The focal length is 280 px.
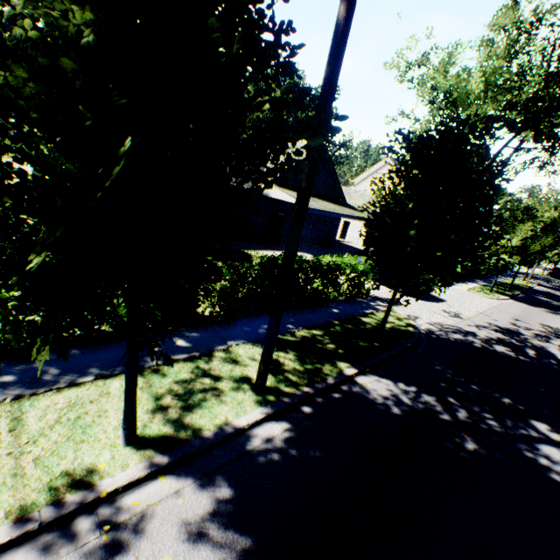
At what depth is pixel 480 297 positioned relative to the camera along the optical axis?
18312mm

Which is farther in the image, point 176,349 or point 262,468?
point 176,349

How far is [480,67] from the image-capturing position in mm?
16281

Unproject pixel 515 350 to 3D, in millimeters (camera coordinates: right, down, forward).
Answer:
(9126, 2726, 10836)

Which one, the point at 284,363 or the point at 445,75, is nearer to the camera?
the point at 284,363

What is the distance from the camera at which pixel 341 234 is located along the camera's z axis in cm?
3697

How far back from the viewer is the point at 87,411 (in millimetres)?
4312

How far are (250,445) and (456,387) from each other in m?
5.96

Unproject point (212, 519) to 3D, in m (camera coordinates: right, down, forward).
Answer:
(-0.83, 2.92, 3.42)

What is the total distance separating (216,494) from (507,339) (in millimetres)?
13338

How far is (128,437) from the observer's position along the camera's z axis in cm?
388

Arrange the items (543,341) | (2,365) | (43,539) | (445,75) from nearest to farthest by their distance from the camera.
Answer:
(43,539), (2,365), (543,341), (445,75)

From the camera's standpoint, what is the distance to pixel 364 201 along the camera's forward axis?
30.9 m

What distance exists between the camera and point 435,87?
17.0 meters

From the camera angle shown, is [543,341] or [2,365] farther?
[543,341]

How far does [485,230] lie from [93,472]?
301 feet

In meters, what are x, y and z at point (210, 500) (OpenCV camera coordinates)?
(-0.90, 2.84, 3.62)

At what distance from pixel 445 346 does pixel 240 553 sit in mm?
9150

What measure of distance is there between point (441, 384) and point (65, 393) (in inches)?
328

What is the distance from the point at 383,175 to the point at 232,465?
26.3 ft

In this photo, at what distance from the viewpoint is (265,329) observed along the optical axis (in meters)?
8.01

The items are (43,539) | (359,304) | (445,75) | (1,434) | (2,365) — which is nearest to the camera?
(43,539)

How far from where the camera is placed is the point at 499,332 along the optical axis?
40.7 ft
